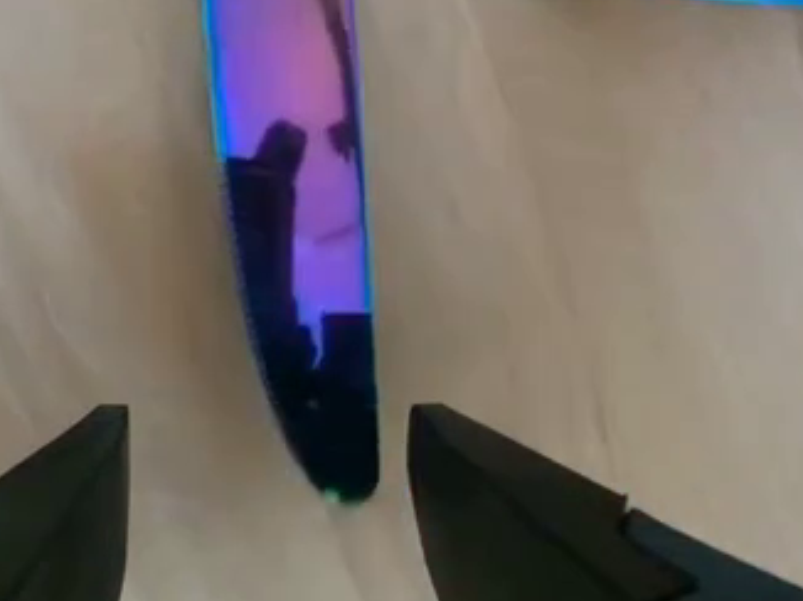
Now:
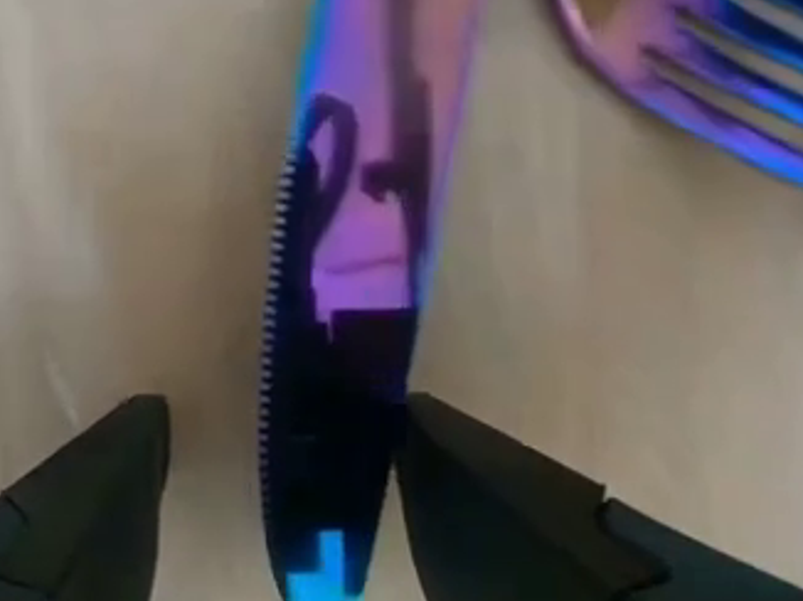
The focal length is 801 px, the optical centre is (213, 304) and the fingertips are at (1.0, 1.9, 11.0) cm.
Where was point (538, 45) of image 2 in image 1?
out of view
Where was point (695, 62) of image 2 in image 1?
out of view
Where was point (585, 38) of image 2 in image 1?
out of view
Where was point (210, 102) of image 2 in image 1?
[145, 71]
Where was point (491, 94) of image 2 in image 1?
out of view
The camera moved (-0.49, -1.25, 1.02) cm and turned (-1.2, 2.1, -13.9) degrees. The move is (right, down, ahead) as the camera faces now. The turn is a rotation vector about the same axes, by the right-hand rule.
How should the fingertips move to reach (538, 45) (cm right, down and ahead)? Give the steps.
Match in image 1: out of view, so can't triangulate
Depth ≈ 9.3 cm
Right of the camera = (x - centre x) × depth / focal length = (538 - 213) × 9.3 / 801 = 3.8 cm
Down from the camera = (y - centre y) × depth / focal length = (45 - 304) × 9.3 / 801 = -3.0 cm
Offset = (right, down, depth) - fingertips = (3.8, -3.0, 9.3) - (1.0, 1.9, 11.0) = (2.8, -4.9, -1.7) cm
Between the fingers? no
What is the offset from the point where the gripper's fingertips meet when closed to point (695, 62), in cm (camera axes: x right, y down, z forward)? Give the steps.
Match in image 1: out of view, so can't triangulate
Depth ≈ 9.6 cm
Right of the camera = (x - centre x) × depth / focal length = (695 - 213) × 9.6 / 801 = 5.8 cm
Down from the camera = (y - centre y) × depth / focal length = (62 - 304) × 9.6 / 801 = -2.9 cm
Offset = (right, down, depth) - fingertips = (5.8, -2.9, 9.6) - (1.0, 1.9, 11.0) = (4.8, -4.8, -1.4) cm
Between the fingers? no
